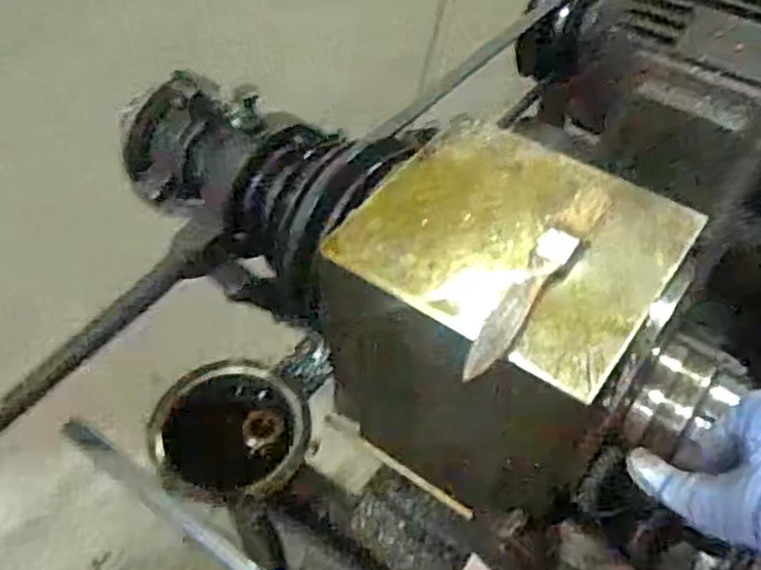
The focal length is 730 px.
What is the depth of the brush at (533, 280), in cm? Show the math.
Opposite edges: (596, 189), (467, 381)
True span across the view ≈ 12.5 cm
Span in pixels = √((596 − 467)² + (381 − 189)²) = 231 px
Distance = focal length × true span ÷ span in pixels = 730 × 12.5 ÷ 231 = 39.5 cm
